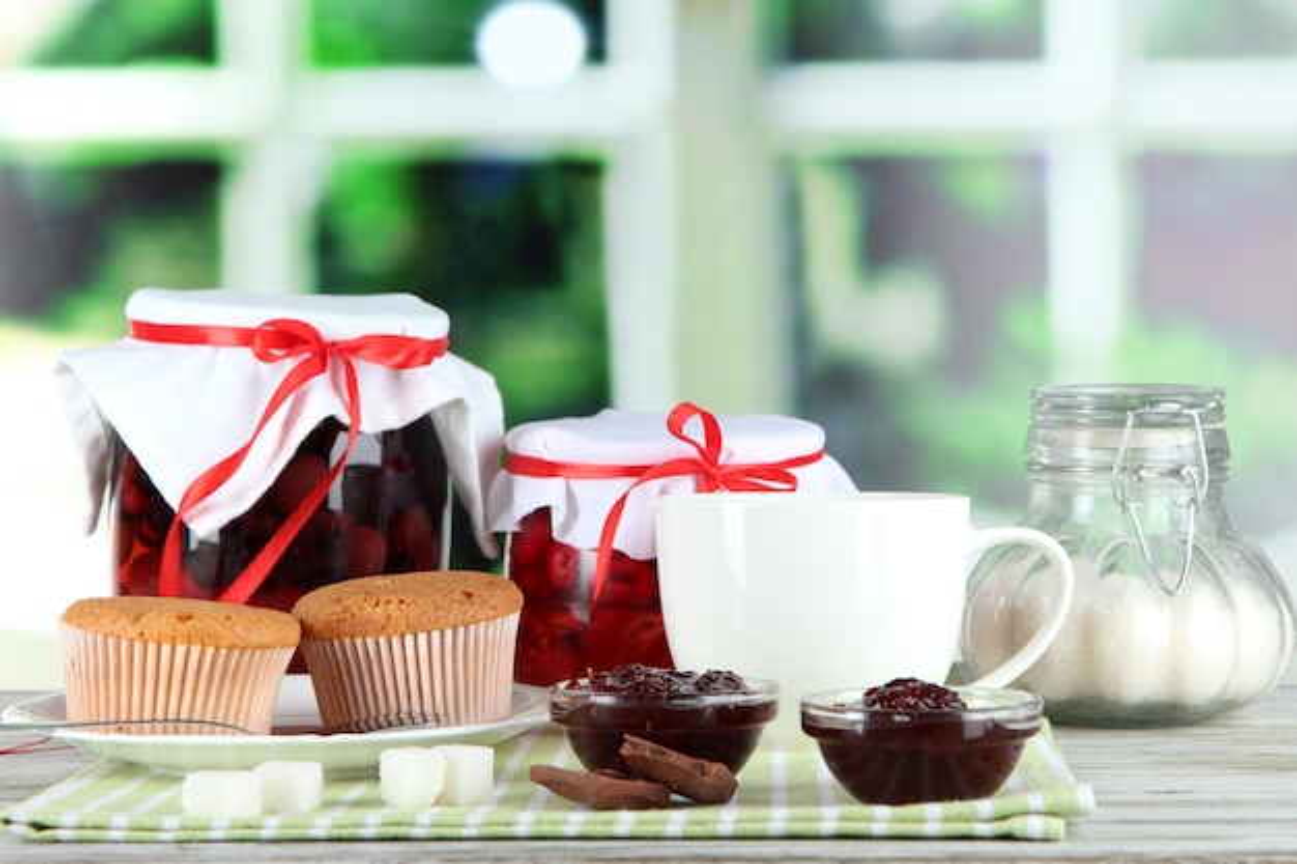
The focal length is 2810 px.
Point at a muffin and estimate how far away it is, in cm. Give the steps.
Pixel: (175, 664)
Endpoints: (63, 659), (286, 666)
Span in pixels = √((286 - 63)² + (666 - 659)²) = 223 px
Real span ≈ 6.7 cm
Distance = focal length × real span / span in pixels = 2810 × 6.7 / 223 = 84.4 cm
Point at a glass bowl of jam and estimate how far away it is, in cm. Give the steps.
Pixel: (920, 738)
Endpoints: (802, 730), (1039, 730)
Span in pixels = 1039 - 802 = 237 px
Real span ≈ 6.4 cm
Distance = focal length × real span / span in pixels = 2810 × 6.4 / 237 = 75.9 cm
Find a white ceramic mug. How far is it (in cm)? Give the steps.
Pixel: (831, 585)
Endpoints: (657, 577), (1068, 597)
Span in pixels = √((1068 - 657)² + (597 - 577)²) = 411 px
Real span ≈ 12.3 cm
Distance = focal length × real span / span in pixels = 2810 × 12.3 / 411 = 84.1 cm
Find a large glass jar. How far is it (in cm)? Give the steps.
Pixel: (278, 440)
Endpoints: (79, 444), (502, 436)
Span in pixels = √((502 - 79)² + (444 - 436)²) = 423 px
Real span ≈ 13.9 cm
Distance = focal length × real span / span in pixels = 2810 × 13.9 / 423 = 92.3 cm
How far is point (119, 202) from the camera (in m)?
1.188
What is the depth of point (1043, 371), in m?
1.190
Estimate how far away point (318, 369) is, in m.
0.917
